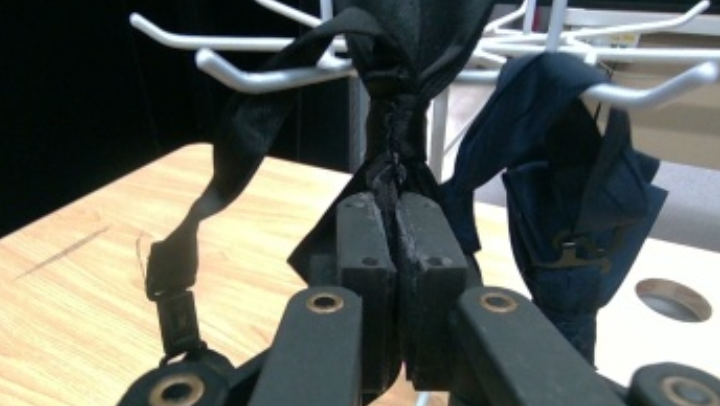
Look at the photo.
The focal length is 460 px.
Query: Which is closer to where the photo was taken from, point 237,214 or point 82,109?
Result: Looks like point 237,214.
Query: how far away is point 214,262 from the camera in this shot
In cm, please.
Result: 38.3 centimetres or so.
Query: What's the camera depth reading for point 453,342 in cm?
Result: Estimated at 7.7 centimetres.
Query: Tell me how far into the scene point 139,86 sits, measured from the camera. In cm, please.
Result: Approximately 122.5 centimetres.
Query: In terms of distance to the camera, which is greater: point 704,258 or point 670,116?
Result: It's point 670,116.
